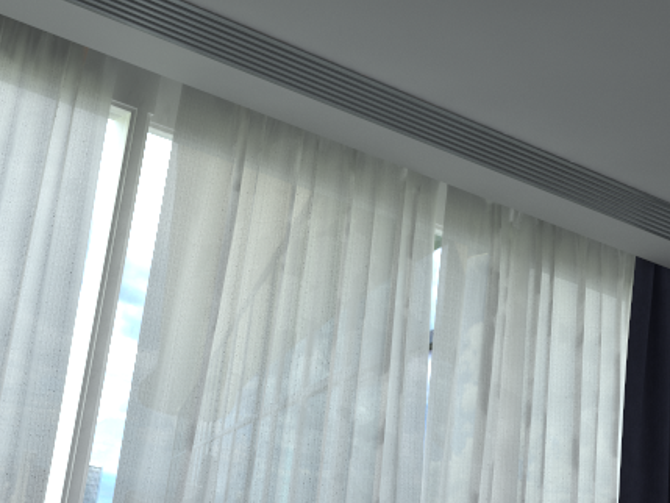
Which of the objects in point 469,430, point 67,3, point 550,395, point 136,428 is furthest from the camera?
point 550,395

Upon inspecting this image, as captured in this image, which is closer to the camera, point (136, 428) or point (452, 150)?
point (136, 428)

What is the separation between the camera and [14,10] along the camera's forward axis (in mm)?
3832

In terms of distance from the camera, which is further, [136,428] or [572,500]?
[572,500]

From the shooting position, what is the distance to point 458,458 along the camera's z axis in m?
4.75

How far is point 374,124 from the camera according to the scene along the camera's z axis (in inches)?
172

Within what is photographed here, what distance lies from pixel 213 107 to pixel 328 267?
64cm

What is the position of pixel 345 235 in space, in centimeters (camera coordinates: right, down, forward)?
(4, -6, 455)

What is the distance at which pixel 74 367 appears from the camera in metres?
4.10

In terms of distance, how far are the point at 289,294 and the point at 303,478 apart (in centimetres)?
56

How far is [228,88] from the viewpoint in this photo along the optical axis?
4216 millimetres

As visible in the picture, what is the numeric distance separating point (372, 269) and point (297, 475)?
2.44 ft

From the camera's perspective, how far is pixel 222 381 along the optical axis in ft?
13.8

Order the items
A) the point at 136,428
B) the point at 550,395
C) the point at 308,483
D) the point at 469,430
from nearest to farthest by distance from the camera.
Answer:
the point at 136,428 < the point at 308,483 < the point at 469,430 < the point at 550,395

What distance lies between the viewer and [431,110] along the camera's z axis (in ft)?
13.8

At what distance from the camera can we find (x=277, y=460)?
4279 mm

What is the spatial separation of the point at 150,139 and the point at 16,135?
22.5 inches

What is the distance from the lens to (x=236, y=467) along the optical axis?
4.18 meters

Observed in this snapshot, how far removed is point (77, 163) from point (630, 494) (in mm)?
2427

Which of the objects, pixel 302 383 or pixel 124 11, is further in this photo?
pixel 302 383

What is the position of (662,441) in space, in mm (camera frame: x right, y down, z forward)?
(1223, 698, 5308)

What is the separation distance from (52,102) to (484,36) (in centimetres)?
129

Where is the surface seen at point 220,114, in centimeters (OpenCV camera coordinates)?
(-36, -43, 437)
